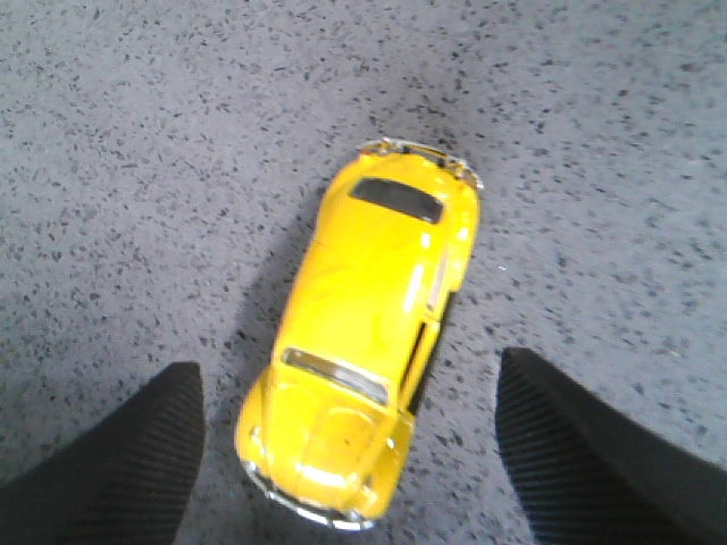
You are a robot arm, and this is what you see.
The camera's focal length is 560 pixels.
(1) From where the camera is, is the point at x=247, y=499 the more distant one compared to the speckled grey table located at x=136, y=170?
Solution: No.
